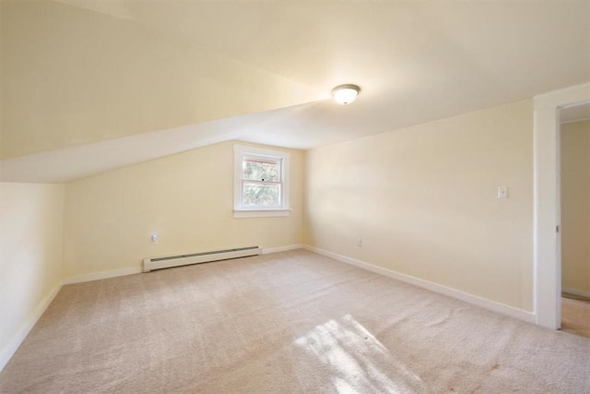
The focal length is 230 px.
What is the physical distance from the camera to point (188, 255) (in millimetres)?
3561

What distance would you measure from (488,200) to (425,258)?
3.15 ft

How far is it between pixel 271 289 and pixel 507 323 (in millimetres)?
2304

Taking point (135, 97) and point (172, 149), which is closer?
point (135, 97)

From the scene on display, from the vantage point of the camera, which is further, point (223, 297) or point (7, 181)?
point (223, 297)

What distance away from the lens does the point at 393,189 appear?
128 inches

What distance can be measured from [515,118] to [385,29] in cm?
187

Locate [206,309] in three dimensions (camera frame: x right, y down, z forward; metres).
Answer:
(-0.87, 1.10, 2.25)

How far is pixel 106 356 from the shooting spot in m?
1.57

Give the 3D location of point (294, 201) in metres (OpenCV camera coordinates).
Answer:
(-0.01, 0.10, 4.76)

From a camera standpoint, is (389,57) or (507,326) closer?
(389,57)

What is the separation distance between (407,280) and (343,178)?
1.82 metres

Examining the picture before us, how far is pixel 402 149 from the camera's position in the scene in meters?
3.14

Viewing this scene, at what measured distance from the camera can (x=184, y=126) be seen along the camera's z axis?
162 cm

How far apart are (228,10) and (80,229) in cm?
318

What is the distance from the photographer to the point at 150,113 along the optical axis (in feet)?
4.70

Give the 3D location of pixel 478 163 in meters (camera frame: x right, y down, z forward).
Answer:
(1.96, -0.35, 2.46)

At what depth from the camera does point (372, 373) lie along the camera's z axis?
1470 mm

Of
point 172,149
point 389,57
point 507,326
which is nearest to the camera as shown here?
point 389,57

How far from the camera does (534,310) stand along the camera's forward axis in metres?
2.11

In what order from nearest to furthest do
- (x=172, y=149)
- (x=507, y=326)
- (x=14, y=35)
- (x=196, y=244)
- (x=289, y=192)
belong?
(x=14, y=35), (x=507, y=326), (x=172, y=149), (x=196, y=244), (x=289, y=192)

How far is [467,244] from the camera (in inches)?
99.8

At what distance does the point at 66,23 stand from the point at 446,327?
3.31 m
